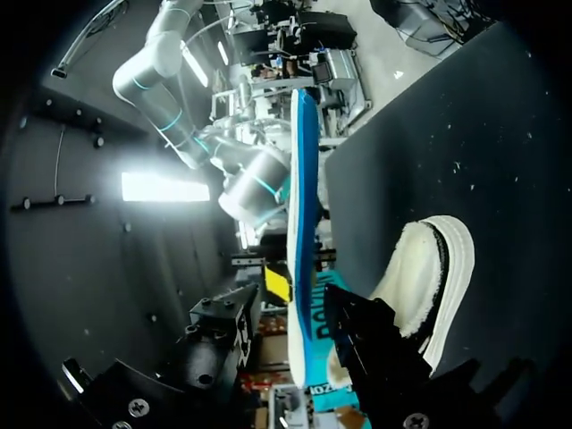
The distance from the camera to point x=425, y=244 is 5.0 inches.
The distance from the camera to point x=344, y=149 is 16.8 inches.
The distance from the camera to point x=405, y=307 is 5.4 inches.
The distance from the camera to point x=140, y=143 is 75.3 inches.
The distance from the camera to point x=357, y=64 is 51.5 inches.
